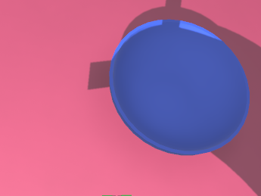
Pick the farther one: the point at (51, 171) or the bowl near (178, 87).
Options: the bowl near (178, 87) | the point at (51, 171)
the bowl near (178, 87)
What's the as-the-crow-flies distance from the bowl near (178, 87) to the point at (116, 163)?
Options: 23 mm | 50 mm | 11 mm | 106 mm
106 mm
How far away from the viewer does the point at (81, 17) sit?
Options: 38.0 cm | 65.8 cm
38.0 cm
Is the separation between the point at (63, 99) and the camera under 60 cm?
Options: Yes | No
Yes
